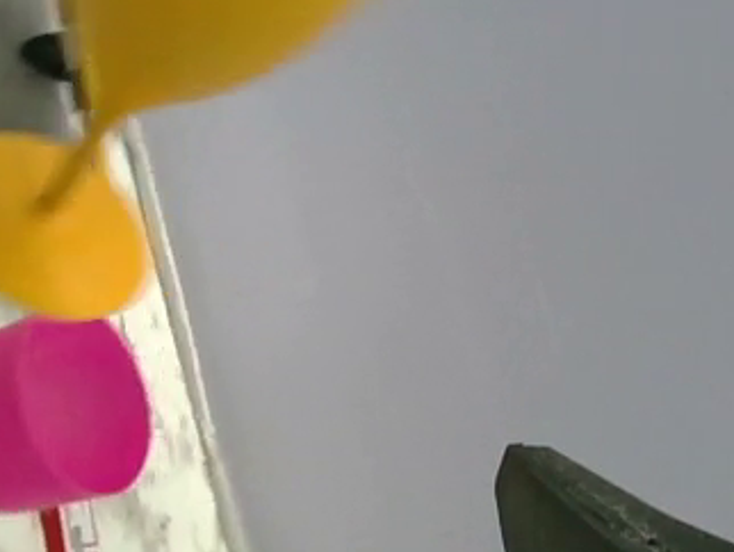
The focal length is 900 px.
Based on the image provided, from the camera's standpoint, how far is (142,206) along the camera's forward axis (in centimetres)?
79.2

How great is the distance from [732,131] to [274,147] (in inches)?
14.17

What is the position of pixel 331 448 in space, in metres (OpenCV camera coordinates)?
(-0.031, 0.147, 0.759)

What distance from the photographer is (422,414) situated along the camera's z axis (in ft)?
2.411

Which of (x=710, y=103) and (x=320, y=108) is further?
(x=320, y=108)

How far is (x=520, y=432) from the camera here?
708mm

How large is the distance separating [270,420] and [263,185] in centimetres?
20.6

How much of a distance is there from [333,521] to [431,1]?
0.436 m

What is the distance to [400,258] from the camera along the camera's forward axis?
748 mm

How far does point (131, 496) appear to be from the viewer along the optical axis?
62.2 cm

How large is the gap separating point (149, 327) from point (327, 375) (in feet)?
0.511

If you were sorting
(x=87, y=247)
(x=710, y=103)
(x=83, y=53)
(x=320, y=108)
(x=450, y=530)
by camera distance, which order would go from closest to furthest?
(x=83, y=53) → (x=87, y=247) → (x=710, y=103) → (x=450, y=530) → (x=320, y=108)

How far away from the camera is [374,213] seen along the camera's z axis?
0.758 meters

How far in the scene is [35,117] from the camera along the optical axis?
67.4cm

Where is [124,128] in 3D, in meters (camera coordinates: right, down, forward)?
(-0.220, -0.133, 0.807)

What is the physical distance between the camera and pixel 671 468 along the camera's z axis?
671 mm

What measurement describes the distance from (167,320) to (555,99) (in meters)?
0.358

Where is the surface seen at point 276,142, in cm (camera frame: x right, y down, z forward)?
(-8.0, -11.5, 79.1)

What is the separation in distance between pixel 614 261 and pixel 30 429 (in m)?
0.487

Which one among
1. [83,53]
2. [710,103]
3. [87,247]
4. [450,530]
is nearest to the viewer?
[83,53]

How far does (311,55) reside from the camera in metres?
0.785

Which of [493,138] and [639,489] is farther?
[493,138]
